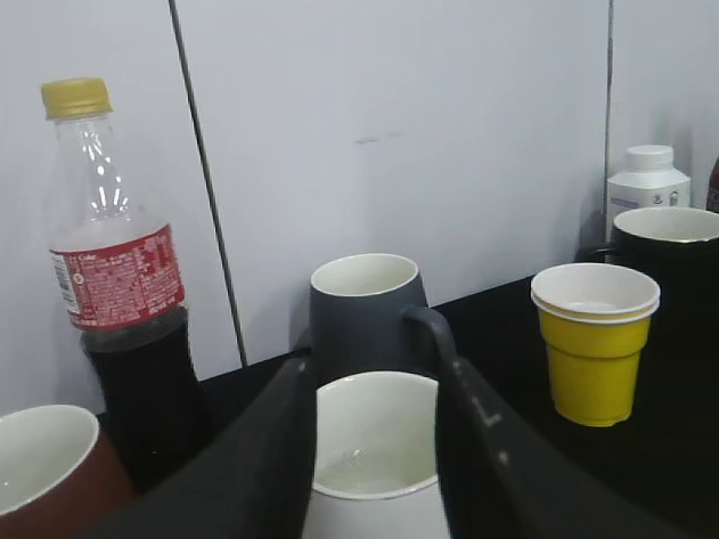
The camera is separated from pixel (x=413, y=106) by 0.470 m.
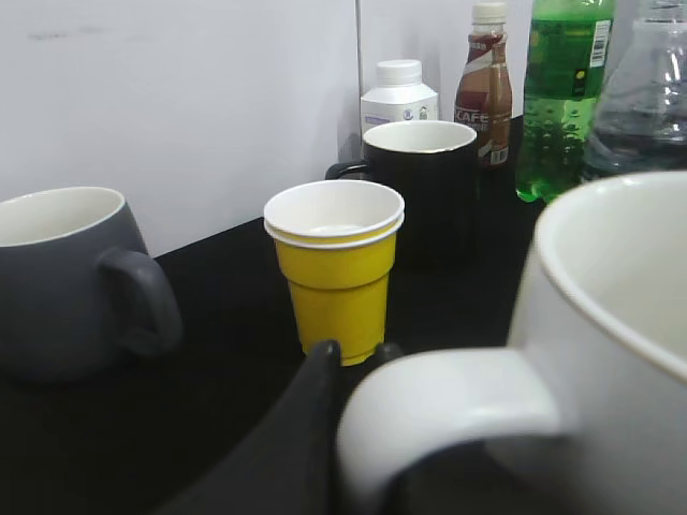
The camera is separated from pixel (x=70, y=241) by 0.256 m.
